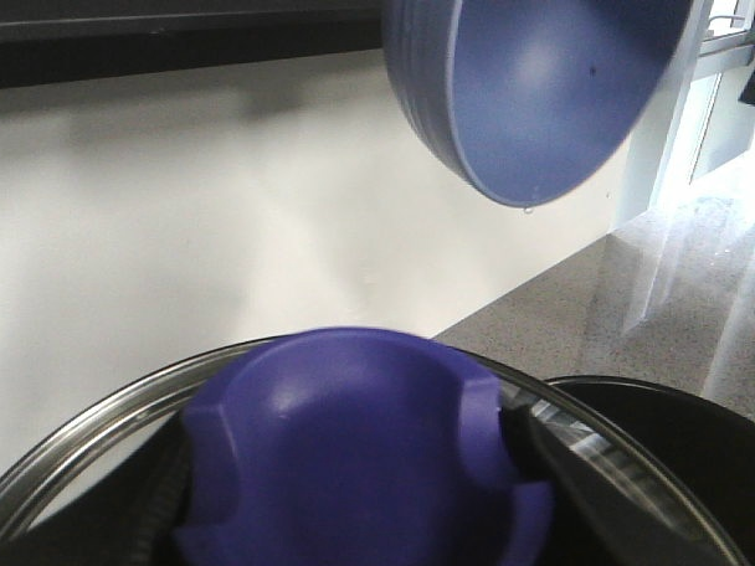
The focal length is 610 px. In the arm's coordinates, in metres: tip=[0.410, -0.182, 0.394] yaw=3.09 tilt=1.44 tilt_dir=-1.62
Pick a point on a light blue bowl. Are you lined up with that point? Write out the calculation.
Light blue bowl: pixel (522, 92)
Spot straight below the gripper: (356, 446)
Error right in the image ≈ 0.086 m
Error up in the image ≈ 0.233 m
Image right, in the arm's axes = (cos(yaw), sin(yaw)) = (cos(3.09), sin(3.09)) = (-0.999, 0.052)
Image up, in the arm's axes = (-sin(yaw), cos(yaw)) = (-0.052, -0.999)
Move = error right * image right + error up * image up = 0.086 * (-0.999, 0.052) + 0.233 * (-0.052, -0.999) = (-0.098, -0.228) m
New position = tip + move = (0.410, -0.182) + (-0.098, -0.228) = (0.312, -0.410) m
Length of the move = sqrt((-0.098)^2 + (-0.228)^2) = 0.248 m
Lined up (within 0.02 m)? 0.248 >= 0.02, so no
